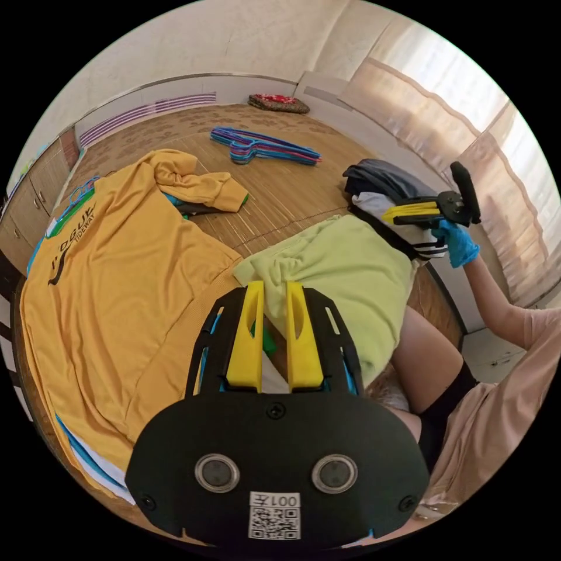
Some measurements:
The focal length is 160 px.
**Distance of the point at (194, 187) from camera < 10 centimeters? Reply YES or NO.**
NO

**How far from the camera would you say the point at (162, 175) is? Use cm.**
22.9 centimeters

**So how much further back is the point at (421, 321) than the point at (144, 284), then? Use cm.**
14.9 centimeters

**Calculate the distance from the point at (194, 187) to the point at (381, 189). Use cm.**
49.3 centimeters

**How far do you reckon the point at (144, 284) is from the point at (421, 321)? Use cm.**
56.6 centimeters

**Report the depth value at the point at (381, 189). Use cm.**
38.1 centimeters

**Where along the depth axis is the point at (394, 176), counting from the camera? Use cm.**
36.8 centimeters

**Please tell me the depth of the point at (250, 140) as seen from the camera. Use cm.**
43.4 centimeters

